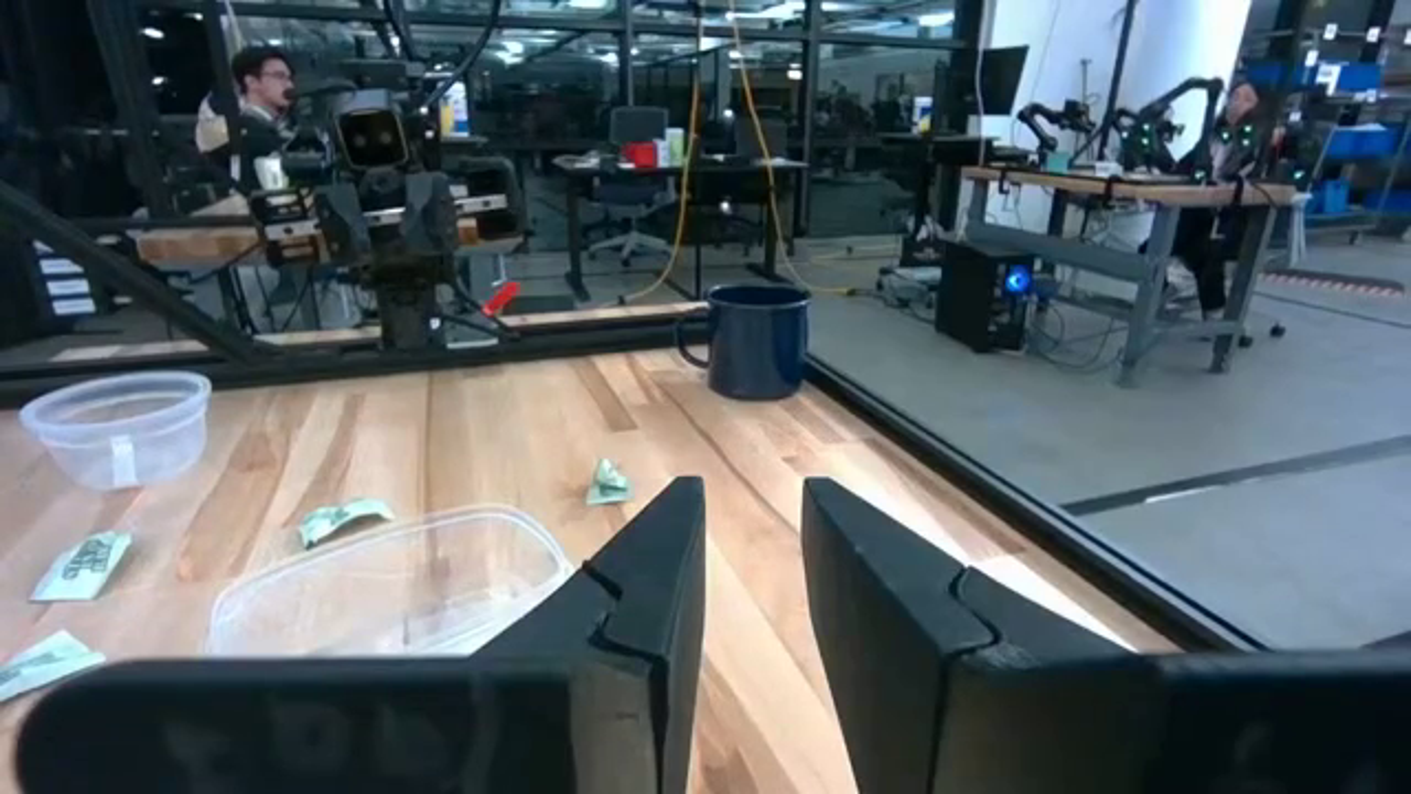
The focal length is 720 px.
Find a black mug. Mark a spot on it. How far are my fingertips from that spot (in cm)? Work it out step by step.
Where the fingertips would meet: pixel (773, 515), depth ≈ 10.9 cm
Black mug: pixel (757, 318), depth ≈ 63.0 cm
Forward = object depth − fingertip depth = 63.0 − 10.9 = 52.1 cm
Right of the fingertips ≈ 3.6 cm
Down from the fingertips ≈ -8.4 cm
Total distance = √(forward² + right² + down²) = √(52.1² + 3.6² + (-8.4)²) = 52.9 cm
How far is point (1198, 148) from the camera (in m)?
2.806
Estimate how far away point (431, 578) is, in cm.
39.9
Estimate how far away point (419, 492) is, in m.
0.488
